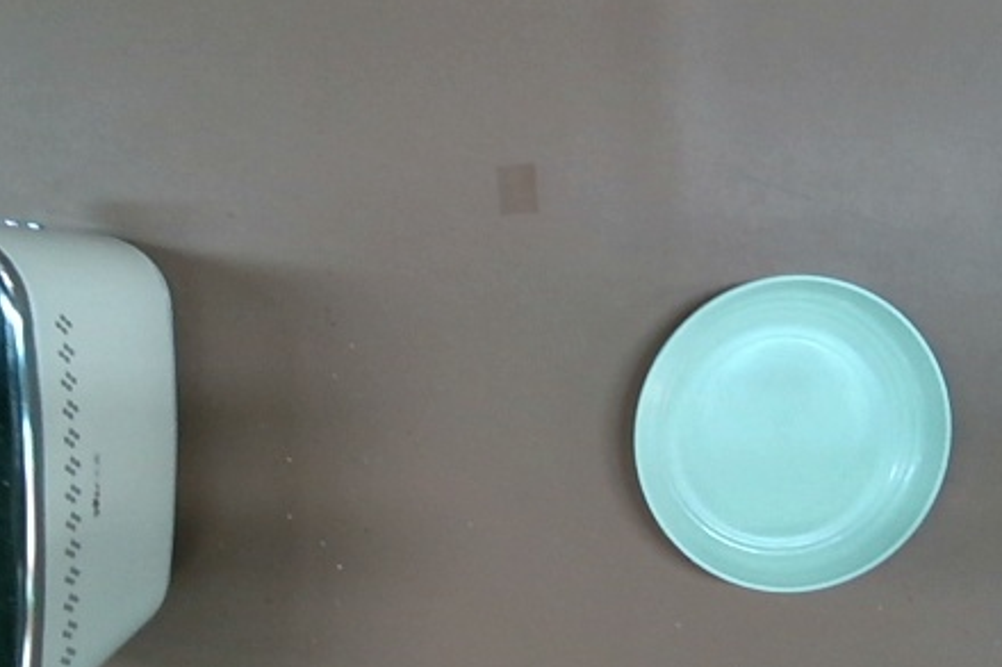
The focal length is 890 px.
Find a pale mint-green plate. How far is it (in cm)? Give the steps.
Pixel: (793, 422)
Opposite edges: (636, 433), (950, 433)
Apparent size = 950 − 636 = 314 px
Physical size ≈ 19.9 cm
Depth = focal length × physical size / apparent size = 890 × 19.9 / 314 = 56.4 cm
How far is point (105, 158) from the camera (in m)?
0.537
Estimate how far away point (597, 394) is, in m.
0.561
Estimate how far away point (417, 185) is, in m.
0.545
